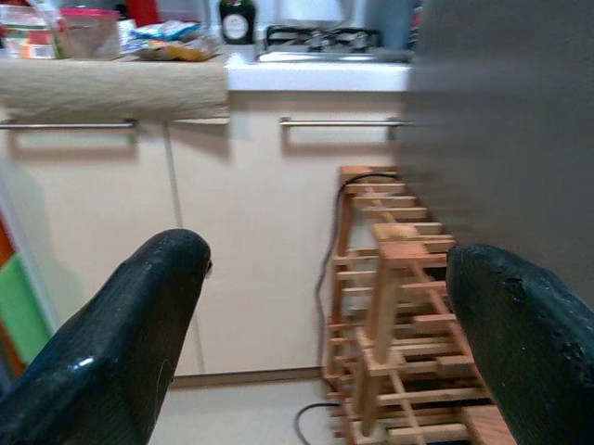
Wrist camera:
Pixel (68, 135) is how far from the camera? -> 60.6 centimetres
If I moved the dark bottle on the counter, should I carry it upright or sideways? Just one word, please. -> Upright
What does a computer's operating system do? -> It manages the computer's hardware and lets other programs run on it.
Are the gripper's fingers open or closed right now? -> The gripper is open, with its two dark fingers spread well apart.
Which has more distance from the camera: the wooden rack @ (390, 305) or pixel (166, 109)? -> Pixel (166, 109)
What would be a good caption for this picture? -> A gripper's view of a kitchen with pale cabinets, a cluttered counter and a slatted wooden rack.
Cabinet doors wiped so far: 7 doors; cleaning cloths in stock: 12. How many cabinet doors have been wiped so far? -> So far, 7 doors have been wiped.
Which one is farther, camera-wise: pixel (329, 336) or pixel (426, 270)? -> Pixel (329, 336)
